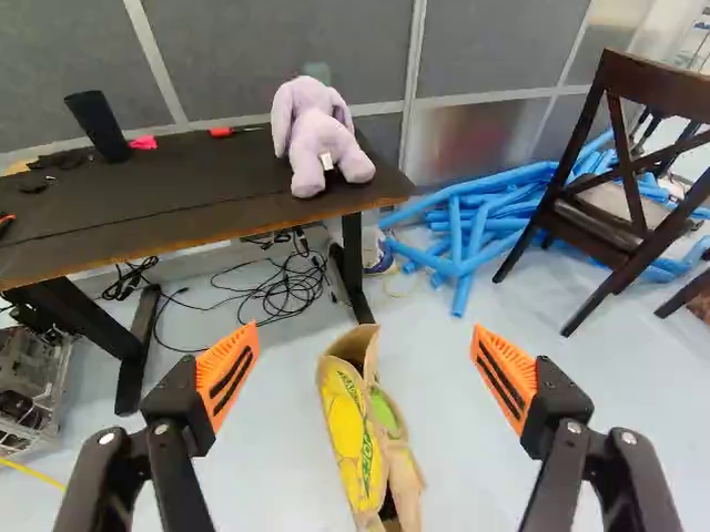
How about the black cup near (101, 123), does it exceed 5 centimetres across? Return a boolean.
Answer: true
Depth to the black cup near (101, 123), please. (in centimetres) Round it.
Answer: around 66 centimetres
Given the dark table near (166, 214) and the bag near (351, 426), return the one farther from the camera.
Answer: the bag
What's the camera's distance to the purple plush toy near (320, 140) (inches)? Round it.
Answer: around 22 inches
